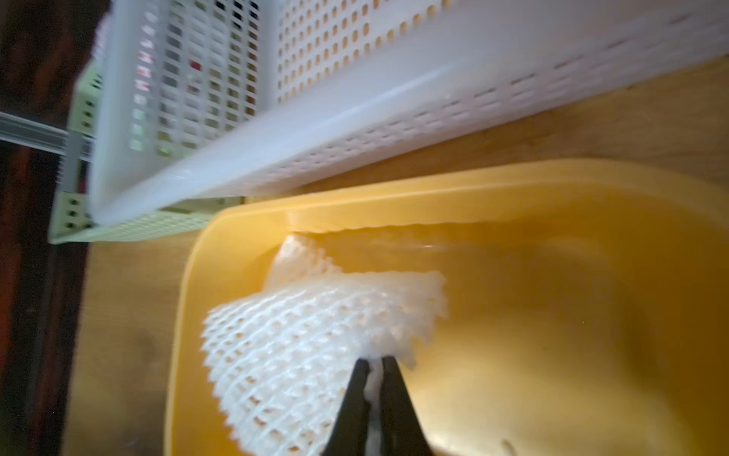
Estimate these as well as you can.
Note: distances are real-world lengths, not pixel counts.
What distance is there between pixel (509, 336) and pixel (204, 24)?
29.8 centimeters
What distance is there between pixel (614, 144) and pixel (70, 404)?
84.4 centimeters
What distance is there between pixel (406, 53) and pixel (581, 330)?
12.1 centimeters
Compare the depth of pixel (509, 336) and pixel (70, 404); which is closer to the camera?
pixel (509, 336)
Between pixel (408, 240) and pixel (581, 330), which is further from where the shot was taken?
pixel (408, 240)
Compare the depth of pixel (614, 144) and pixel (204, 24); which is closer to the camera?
pixel (614, 144)
